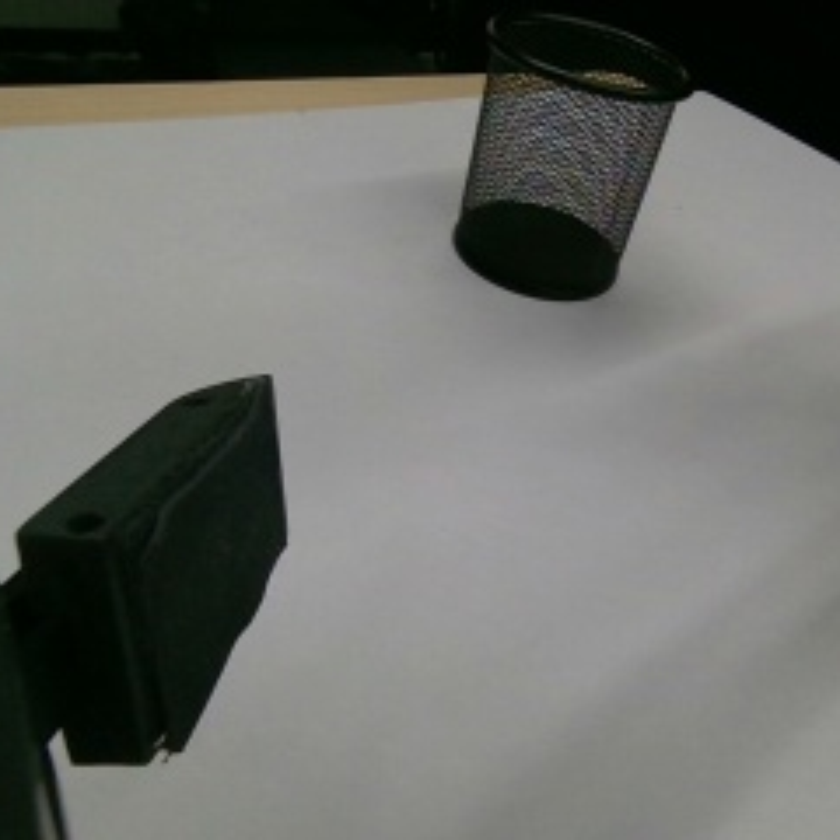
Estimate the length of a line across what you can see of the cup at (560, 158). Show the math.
Actual span ~ 7.5 cm
Edge pixels: (475, 144), (648, 173)
Span in pixels = sqrt((648 - 475)**2 + (173 - 144)**2) = 175 px
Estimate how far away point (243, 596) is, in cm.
8.7
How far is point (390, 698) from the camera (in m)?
0.191
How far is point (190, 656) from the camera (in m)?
0.075
